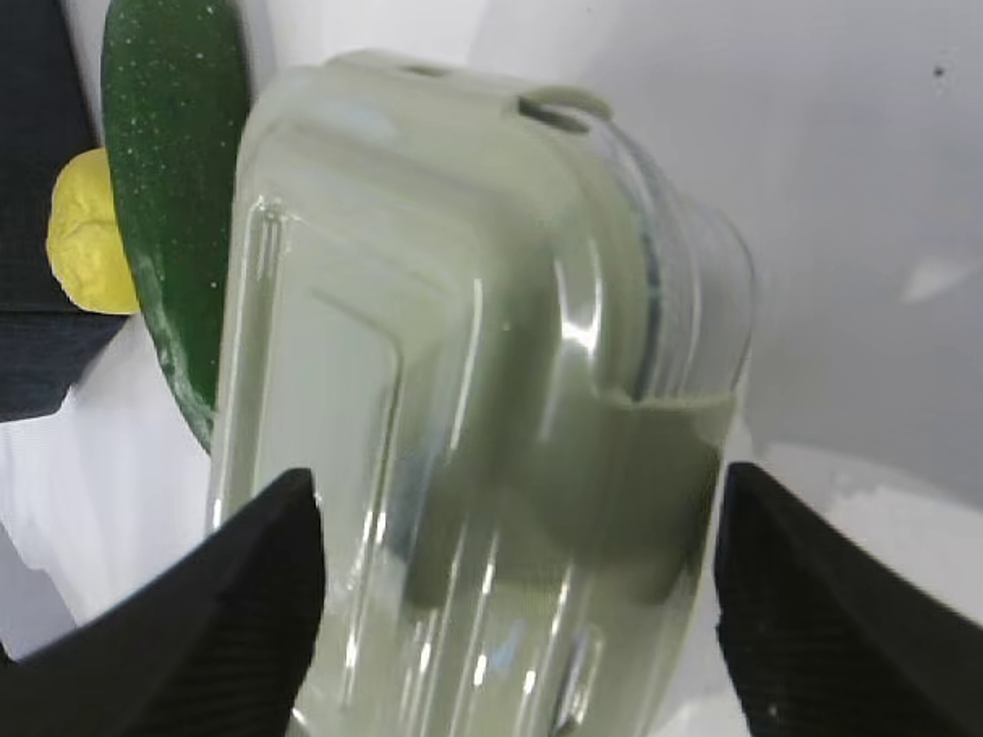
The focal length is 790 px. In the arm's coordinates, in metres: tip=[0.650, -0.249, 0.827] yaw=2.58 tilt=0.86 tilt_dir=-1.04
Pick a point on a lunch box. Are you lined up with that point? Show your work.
Lunch box: at (452, 399)
Going straight down, the gripper lands at: (514, 519)
Gap right in the picture ≈ 0.003 m
Gap up in the picture ≈ 0.021 m
Picture right, in the arm's axes = (cos(yaw), sin(yaw)) = (cos(2.58), sin(2.58)) = (-0.846, 0.533)
Picture up, in the arm's axes = (-sin(yaw), cos(yaw)) = (-0.533, -0.846)
Move = gap right · picture right + gap up · picture up = 0.003 · (-0.846, 0.533) + 0.021 · (-0.533, -0.846) = (-0.014, -0.016) m
Target = tip + move = (0.650, -0.249) + (-0.014, -0.016) = (0.636, -0.265) m
Distance to move = √((-0.014)² + (-0.016)²) = 0.021 m
Lined up (within 0.02 m)? 0.021 ≥ 0.02, so no
